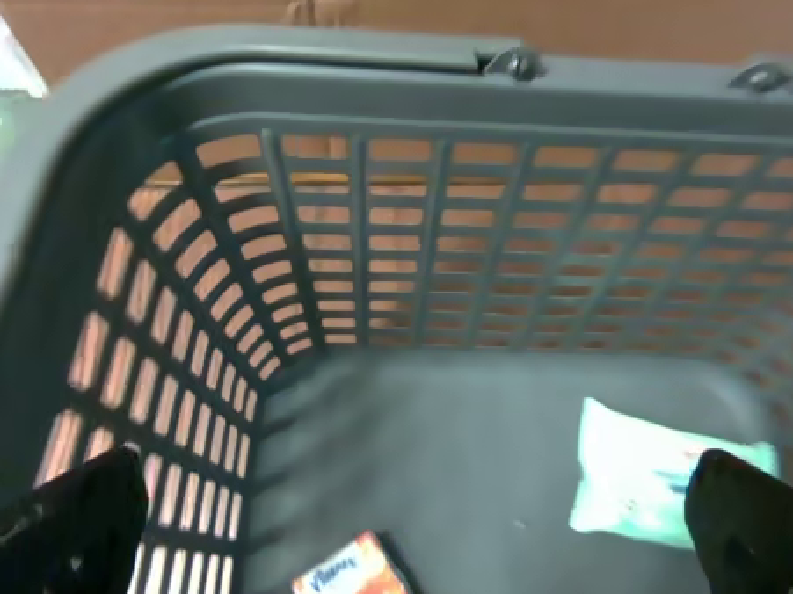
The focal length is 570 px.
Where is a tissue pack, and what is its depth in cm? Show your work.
Position in the image: (654, 473)
Opposite edges: (664, 543), (682, 430)
Span in pixels = √((682 − 664)² + (543 − 430)²) = 114 px
Physical span ≈ 7.6 cm
Depth = focal length × physical span / span in pixels = 570 × 7.6 / 114 = 38.0 cm
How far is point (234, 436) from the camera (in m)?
0.342
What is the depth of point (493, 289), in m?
0.341
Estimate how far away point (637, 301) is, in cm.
35.2
